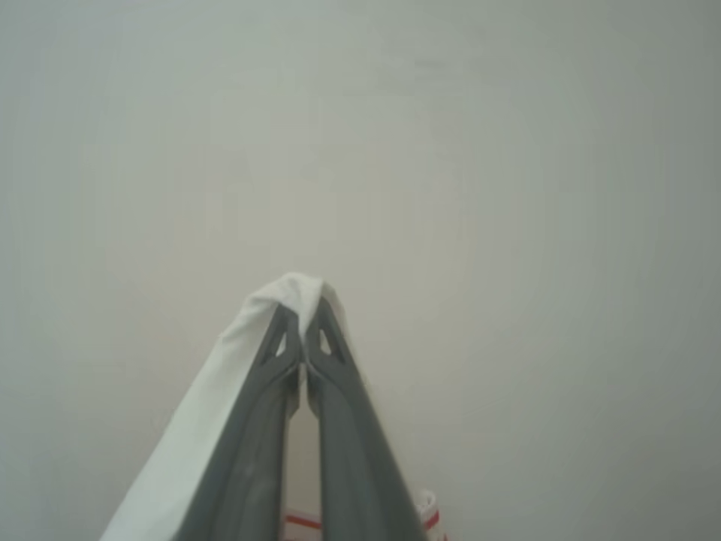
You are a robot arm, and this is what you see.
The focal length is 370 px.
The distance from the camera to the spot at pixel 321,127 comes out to 16 inches.
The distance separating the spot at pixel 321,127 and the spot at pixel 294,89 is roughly 2 inches.
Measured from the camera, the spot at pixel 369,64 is 15 inches away.
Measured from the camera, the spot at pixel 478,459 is 16 inches away.
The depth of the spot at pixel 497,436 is 16 inches.
